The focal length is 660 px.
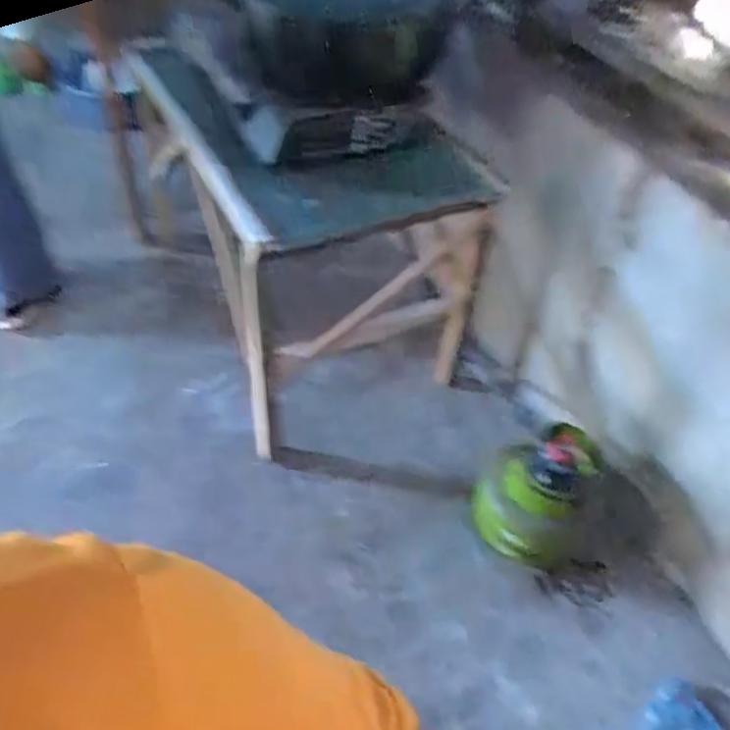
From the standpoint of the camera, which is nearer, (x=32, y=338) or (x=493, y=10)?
(x=493, y=10)

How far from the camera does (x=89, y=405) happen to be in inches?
71.08

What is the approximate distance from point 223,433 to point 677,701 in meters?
1.168

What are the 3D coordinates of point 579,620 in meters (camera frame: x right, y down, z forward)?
(0.454, 0.541, 1.396)

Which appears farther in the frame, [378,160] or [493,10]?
[378,160]

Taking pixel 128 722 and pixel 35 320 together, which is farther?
pixel 35 320

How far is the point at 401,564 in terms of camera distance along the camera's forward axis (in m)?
1.465

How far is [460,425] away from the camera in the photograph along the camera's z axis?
182.4 cm

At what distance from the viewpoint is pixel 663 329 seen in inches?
54.13

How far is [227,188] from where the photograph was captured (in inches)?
48.51

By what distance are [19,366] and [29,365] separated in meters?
0.027

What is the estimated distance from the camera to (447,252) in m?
1.437

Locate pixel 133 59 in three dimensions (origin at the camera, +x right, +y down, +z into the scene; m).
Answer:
(-0.562, -0.744, 1.605)

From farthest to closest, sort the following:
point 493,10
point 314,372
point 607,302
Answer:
point 314,372 → point 607,302 → point 493,10

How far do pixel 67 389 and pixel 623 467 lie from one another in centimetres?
142.6

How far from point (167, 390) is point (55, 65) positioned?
4.280ft

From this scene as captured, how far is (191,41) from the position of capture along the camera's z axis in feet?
4.796

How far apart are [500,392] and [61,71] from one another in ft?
5.982

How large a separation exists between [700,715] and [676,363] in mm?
686

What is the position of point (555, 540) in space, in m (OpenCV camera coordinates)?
(0.415, 0.381, 1.434)

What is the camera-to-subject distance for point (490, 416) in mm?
1797

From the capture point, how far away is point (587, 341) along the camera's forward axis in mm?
1557

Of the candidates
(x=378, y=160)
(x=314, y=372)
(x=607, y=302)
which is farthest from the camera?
(x=314, y=372)
